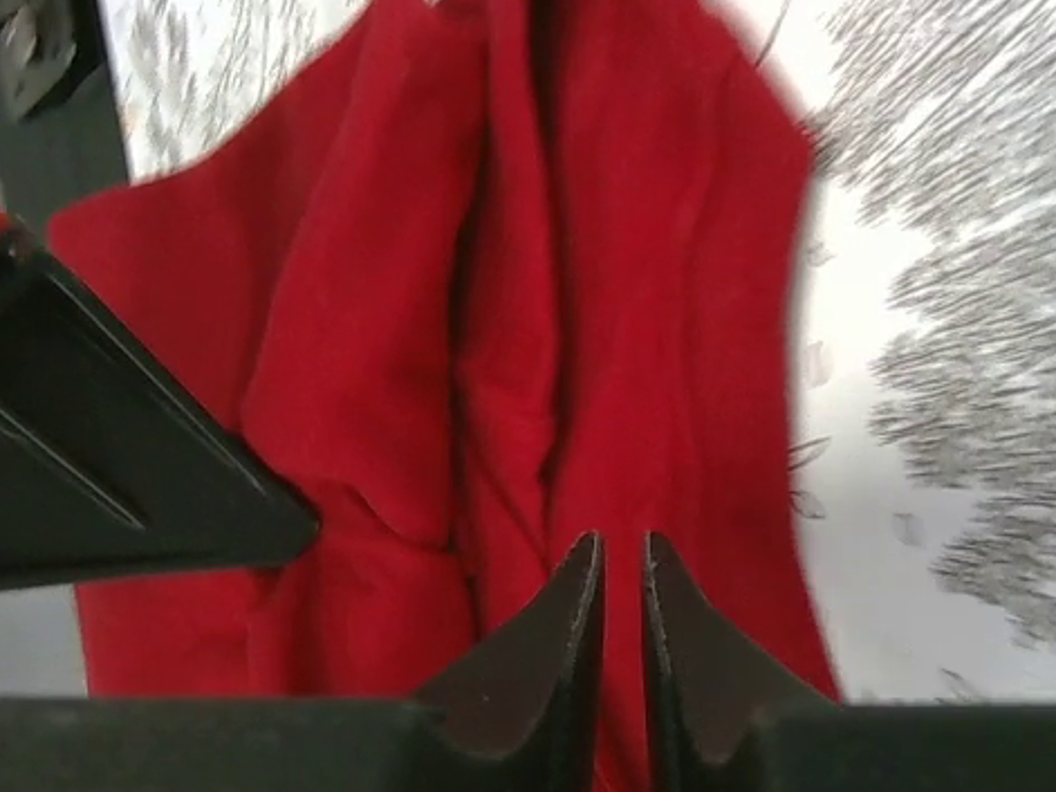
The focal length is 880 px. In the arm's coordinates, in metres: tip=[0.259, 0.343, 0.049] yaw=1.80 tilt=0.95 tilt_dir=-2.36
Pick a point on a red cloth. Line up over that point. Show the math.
Red cloth: pixel (476, 281)
Spot straight below the gripper: (704, 525)
Offset right in the picture ≈ -0.051 m
Offset up in the picture ≈ 0.048 m
Picture right, in the arm's axes = (cos(yaw), sin(yaw)) = (cos(1.80), sin(1.80)) = (-0.227, 0.974)
Picture up, in the arm's axes = (-sin(yaw), cos(yaw)) = (-0.974, -0.227)
Move = offset right × picture right + offset up × picture up = -0.051 × (-0.227, 0.974) + 0.048 × (-0.974, -0.227) = (-0.035, -0.061) m
New position = tip + move = (0.259, 0.343) + (-0.035, -0.061) = (0.224, 0.282) m
Length of the move = √((-0.035)² + (-0.061)²) = 0.070 m
Lined up before moving (within 0.02 m)? 0.070 ≥ 0.02, so no
